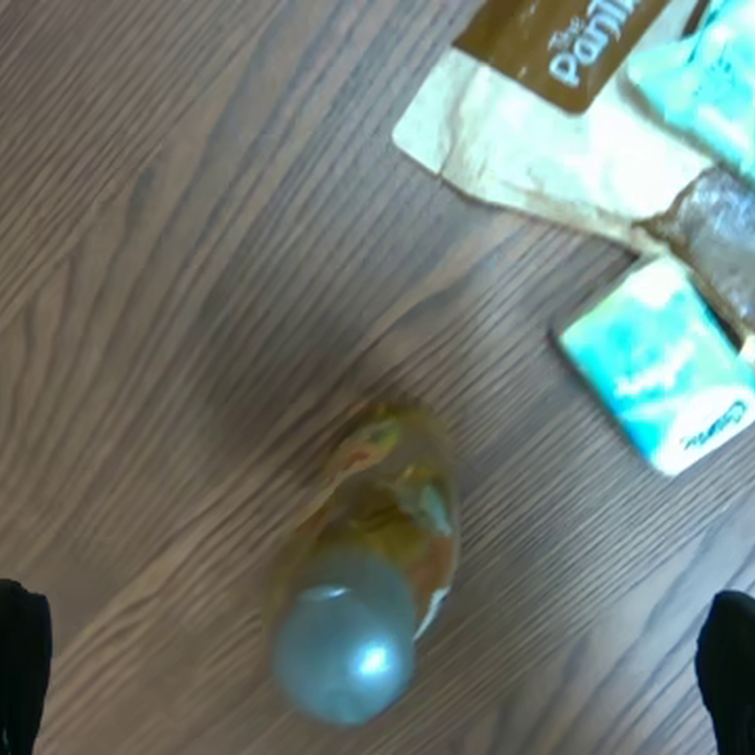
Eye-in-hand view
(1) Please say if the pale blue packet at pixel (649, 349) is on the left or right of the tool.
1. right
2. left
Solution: 1
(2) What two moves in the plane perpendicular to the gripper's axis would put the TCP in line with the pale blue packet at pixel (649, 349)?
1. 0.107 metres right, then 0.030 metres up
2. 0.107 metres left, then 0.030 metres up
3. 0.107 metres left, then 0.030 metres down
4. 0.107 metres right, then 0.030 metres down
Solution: 4
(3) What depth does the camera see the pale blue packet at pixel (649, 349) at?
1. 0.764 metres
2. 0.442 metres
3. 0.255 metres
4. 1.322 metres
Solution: 3
